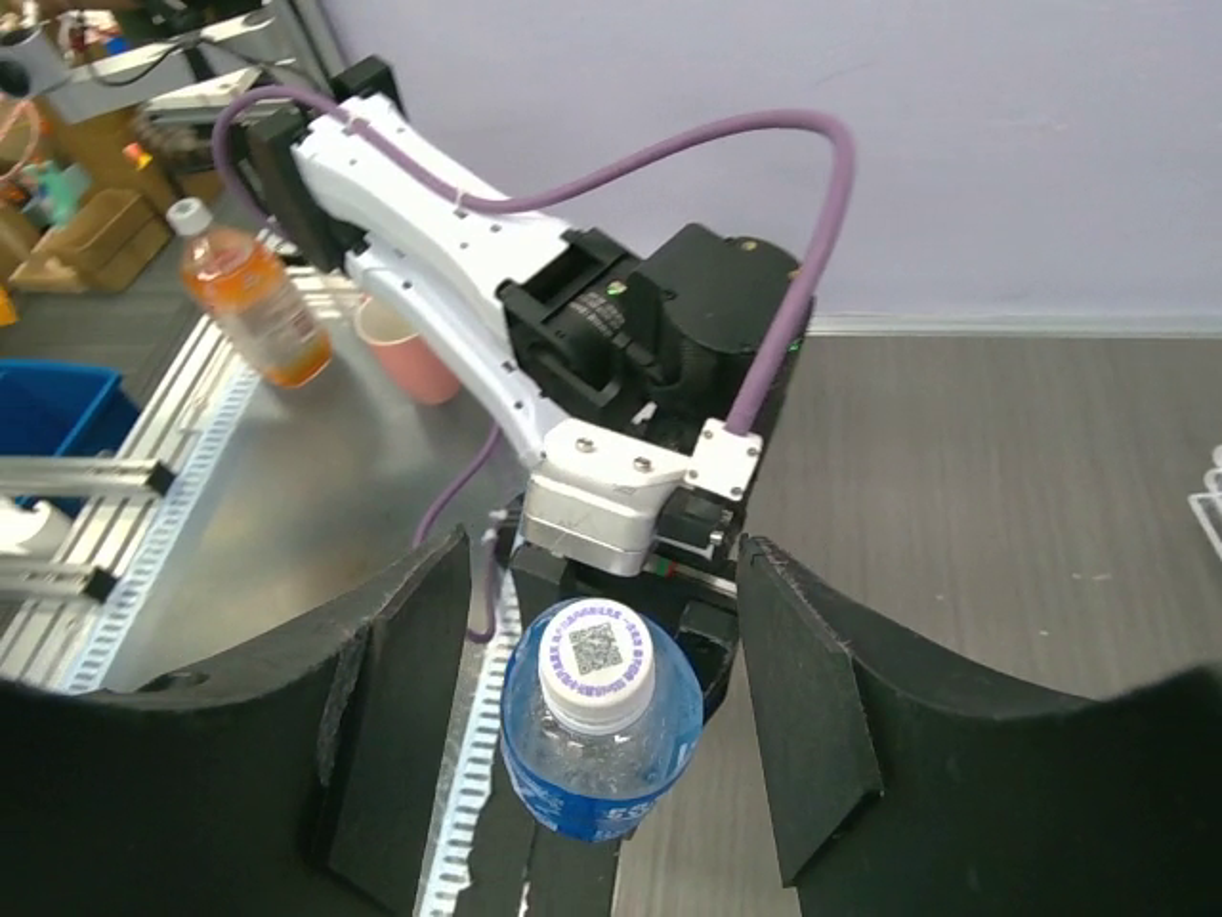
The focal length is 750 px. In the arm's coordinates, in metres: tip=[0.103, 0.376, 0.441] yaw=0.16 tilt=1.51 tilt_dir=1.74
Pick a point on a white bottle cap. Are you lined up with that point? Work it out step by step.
White bottle cap: at (596, 650)
Spot straight below the gripper: (626, 641)
Gap right in the image ≈ -0.007 m
Gap up in the image ≈ -0.002 m
Image right, in the arm's axes = (cos(yaw), sin(yaw)) = (cos(0.16), sin(0.16)) = (0.987, 0.159)
Image up, in the arm's axes = (-sin(yaw), cos(yaw)) = (-0.159, 0.987)
Move = gap right * image right + gap up * image up = -0.007 * (0.987, 0.159) + (-0.002) * (-0.159, 0.987) = (-0.007, -0.003) m
Goal = tip + move = (0.103, 0.376) + (-0.007, -0.003) = (0.096, 0.373) m
Distance to move = sqrt((-0.007)^2 + (-0.003)^2) = 0.008 m
Lined up (within 0.02 m)? 0.008 < 0.02, so yes
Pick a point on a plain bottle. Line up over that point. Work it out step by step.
Plain bottle: at (600, 702)
Spot straight below the gripper: (626, 641)
Gap right in the image ≈ -0.007 m
Gap up in the image ≈ -0.013 m
Image right, in the arm's axes = (cos(yaw), sin(yaw)) = (cos(0.16), sin(0.16)) = (0.987, 0.159)
Image up, in the arm's axes = (-sin(yaw), cos(yaw)) = (-0.159, 0.987)
Move = gap right * image right + gap up * image up = -0.007 * (0.987, 0.159) + (-0.013) * (-0.159, 0.987) = (-0.005, -0.014) m
Goal = tip + move = (0.103, 0.376) + (-0.005, -0.014) = (0.098, 0.362) m
Distance to move = sqrt((-0.005)^2 + (-0.014)^2) = 0.015 m
Already lined up (within 0.02 m)? 0.015 < 0.02, so yes
